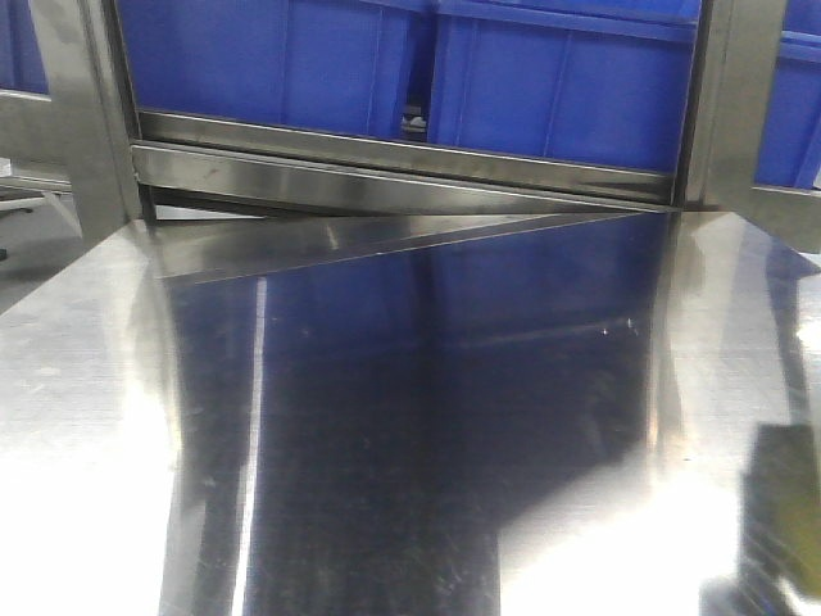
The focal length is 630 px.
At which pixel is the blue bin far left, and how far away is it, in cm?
(22, 62), 70.5 cm
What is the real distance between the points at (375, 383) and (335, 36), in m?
0.480
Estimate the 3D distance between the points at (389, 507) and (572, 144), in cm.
55.5
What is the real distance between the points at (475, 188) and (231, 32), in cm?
31.6
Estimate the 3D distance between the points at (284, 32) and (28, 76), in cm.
29.5
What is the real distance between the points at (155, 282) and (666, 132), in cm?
59.0
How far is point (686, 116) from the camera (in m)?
0.658
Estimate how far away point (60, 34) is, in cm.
59.1
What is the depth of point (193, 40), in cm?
69.1
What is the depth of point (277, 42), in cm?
69.6
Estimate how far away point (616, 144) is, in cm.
71.5
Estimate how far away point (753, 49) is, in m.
0.594
